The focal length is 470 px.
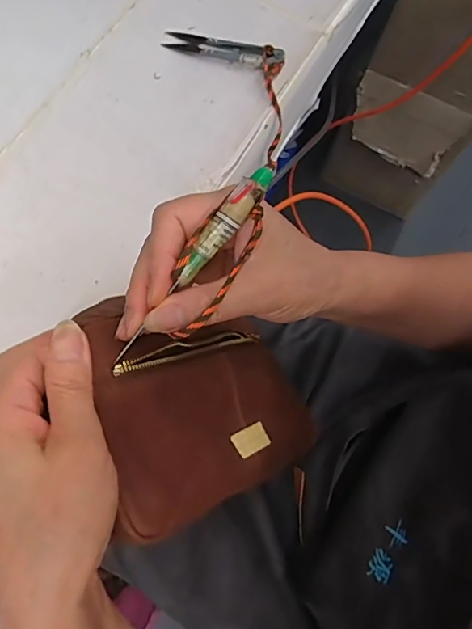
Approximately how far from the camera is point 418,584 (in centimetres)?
26.1

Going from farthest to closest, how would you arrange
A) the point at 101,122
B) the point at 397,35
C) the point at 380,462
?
the point at 397,35
the point at 101,122
the point at 380,462

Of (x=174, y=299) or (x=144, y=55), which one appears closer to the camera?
(x=174, y=299)

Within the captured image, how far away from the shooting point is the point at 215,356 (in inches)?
11.37

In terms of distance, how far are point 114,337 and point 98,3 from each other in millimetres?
332

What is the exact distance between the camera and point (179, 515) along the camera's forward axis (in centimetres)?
23.6

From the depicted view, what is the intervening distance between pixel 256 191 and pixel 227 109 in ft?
0.635

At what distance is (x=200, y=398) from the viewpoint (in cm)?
27.3

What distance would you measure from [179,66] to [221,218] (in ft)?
0.778

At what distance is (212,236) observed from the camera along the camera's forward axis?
0.225 meters

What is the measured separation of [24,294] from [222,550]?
0.276 metres

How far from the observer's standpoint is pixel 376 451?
0.353 m

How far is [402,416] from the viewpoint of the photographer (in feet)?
1.156

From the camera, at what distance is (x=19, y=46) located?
1.333 ft

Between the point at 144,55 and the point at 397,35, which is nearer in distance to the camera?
the point at 144,55

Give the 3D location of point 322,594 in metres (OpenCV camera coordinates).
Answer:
(0.059, 0.190, 0.321)

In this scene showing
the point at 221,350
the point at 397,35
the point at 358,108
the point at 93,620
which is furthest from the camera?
the point at 358,108

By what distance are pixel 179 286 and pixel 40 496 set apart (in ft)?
0.356

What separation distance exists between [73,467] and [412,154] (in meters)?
0.981

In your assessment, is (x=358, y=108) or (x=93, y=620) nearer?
(x=93, y=620)

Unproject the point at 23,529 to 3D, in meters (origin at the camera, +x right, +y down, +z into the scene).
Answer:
(-0.082, 0.082, 0.181)

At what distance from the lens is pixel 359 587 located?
29.4 centimetres

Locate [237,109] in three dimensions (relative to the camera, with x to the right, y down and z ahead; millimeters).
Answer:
(1, -166, 382)
